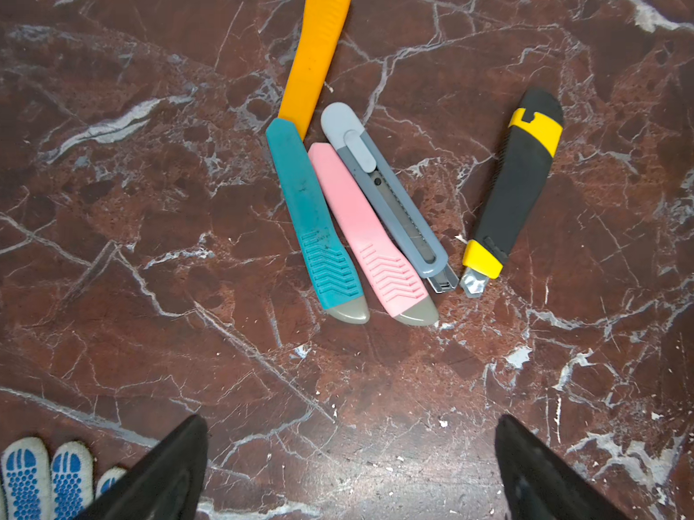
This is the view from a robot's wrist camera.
Q1. Is the pink knife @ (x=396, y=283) leftward or rightward of the gripper?
A1. Right.

Q2. How far must you still advance to be level with the pink knife, in mm? Roughly is fine.
A2. 132mm.

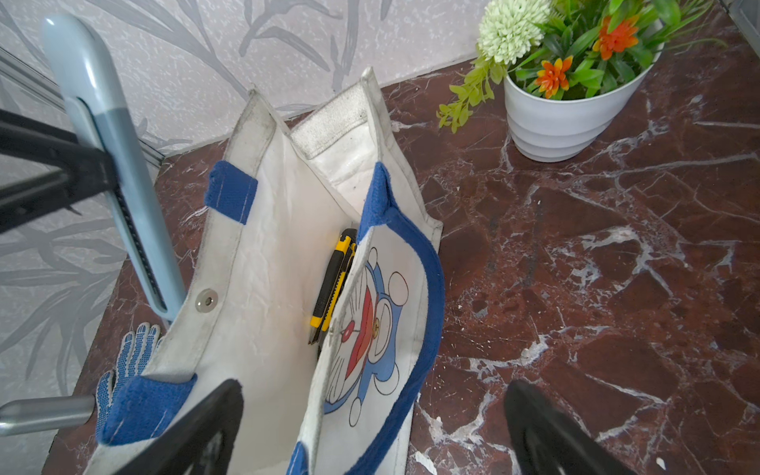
Q3. Is the white flower pot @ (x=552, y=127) leftward or rightward of the gripper?
A3. Right.

Q4. How far must you still advance to be level with the white flower pot, in mm? Roughly is fine.
A4. 244mm.

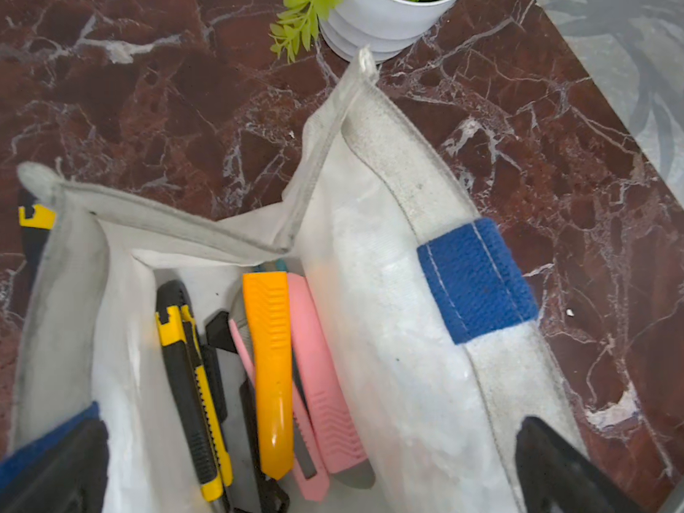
Q5. Is the marble @ (x=104, y=68) leftward or rightward of the gripper?
A5. Left.

Q6. How far must you still advance to be level with the yellow-and-black cutter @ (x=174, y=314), in mm? Roughly is fine.
A6. 172mm.

